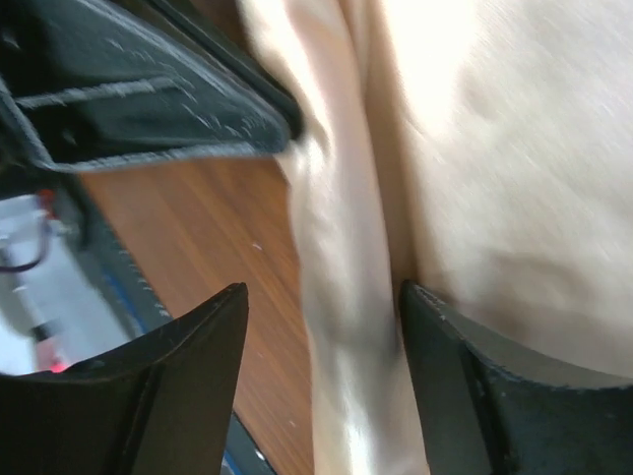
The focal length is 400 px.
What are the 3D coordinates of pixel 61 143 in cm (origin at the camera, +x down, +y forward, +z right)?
(-3.1, 13.3, -8.4)

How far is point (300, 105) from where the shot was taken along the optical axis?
12.3 centimetres

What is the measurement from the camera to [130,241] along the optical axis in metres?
0.33

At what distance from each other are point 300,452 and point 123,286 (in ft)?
0.73

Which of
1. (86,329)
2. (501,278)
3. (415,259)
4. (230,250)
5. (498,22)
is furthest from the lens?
(86,329)

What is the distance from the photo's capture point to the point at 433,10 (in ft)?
0.36

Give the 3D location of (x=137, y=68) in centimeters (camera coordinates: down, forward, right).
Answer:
(-4.9, 11.7, -5.2)

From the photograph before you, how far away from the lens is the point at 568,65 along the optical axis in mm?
94

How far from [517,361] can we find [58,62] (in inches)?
5.81

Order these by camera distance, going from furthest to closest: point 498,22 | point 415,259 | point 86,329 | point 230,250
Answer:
point 86,329, point 230,250, point 415,259, point 498,22

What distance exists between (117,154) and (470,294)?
0.13 m

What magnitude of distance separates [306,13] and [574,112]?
0.255 feet

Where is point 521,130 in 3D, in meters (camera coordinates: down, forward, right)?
(-0.029, 0.105, 0.055)

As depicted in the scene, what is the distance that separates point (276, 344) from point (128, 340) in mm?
254

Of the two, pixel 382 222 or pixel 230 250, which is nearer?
pixel 382 222

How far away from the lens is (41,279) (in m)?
0.62

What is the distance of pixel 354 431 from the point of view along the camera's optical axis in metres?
0.14

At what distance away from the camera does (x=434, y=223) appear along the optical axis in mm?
133

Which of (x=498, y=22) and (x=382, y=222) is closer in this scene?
(x=498, y=22)

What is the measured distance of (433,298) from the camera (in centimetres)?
12.2

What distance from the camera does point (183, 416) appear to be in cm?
8.5

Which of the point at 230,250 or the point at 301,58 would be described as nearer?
the point at 301,58
